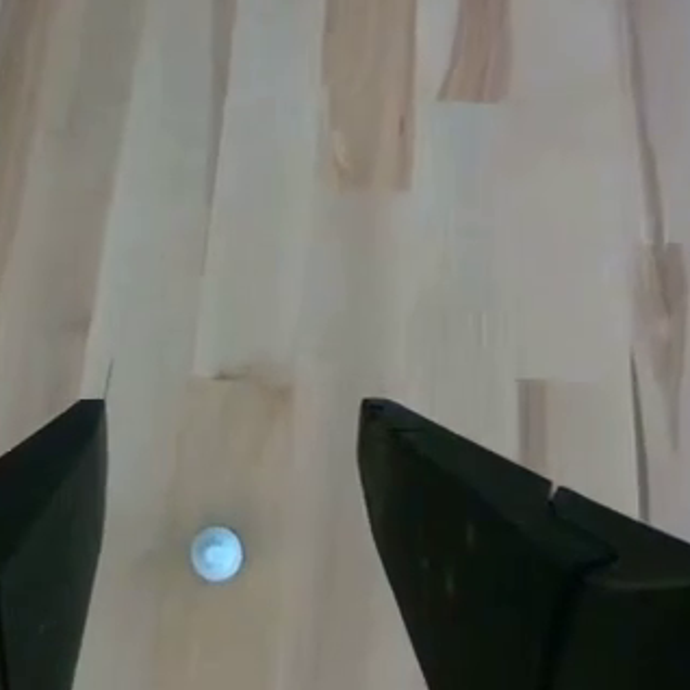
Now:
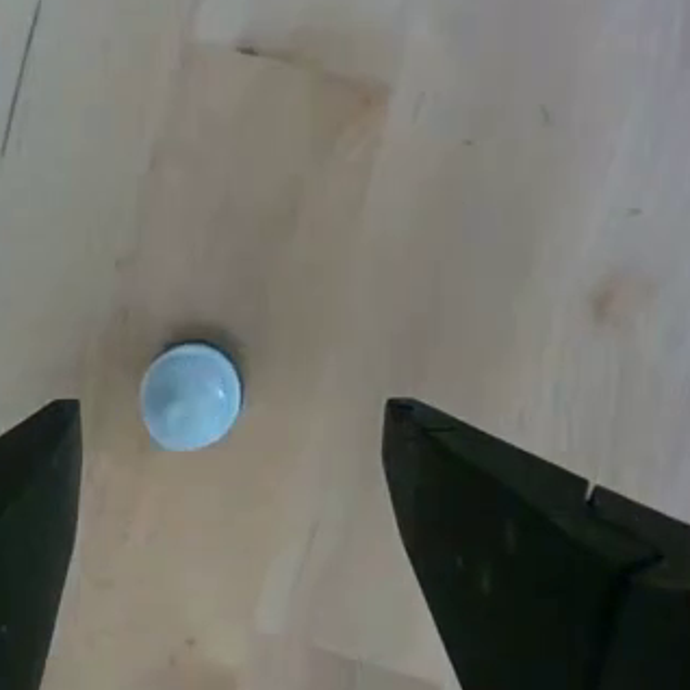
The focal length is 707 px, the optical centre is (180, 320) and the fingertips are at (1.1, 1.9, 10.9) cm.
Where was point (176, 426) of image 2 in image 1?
[210, 563]
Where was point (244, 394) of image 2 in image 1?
[245, 553]
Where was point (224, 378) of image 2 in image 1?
[233, 542]
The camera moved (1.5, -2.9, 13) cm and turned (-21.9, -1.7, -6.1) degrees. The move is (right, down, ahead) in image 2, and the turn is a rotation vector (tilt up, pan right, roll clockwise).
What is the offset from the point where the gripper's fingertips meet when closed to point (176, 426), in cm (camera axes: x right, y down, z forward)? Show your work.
Match in image 1: (210, 563)
Lens distortion: small
Without the rotation = (210, 563) rotated by (21.9, 1.7, 6.1) degrees = (218, 287)
Parallax in y = 287 - 426 = -139 px
Pixels from centre = 287 - 320 = -33 px
Depth = (focal length * move down - pixels from centre * move ahead) / parallax = (707 * (-2.9) - (-33) * 13) / (-139) = (-2050.3 - (-429)) / (-139) = -1621.3 / (-139) = 11.7 cm
Right of the camera = (x - centre x) * depth / focal length = (176 - 180) * 11.7 / 707 = -0.1 cm
Down from the camera = (y - centre y) * depth / focal length = (426 - 320) * 11.7 / 707 = 1.8 cm
From the fingertips = (right, down, depth) - fingertips = (-0.1, 1.8, 11.7) - (1.1, 1.9, 10.9) = (-1.2, -0.1, 0.8) cm
Between the fingers? maybe
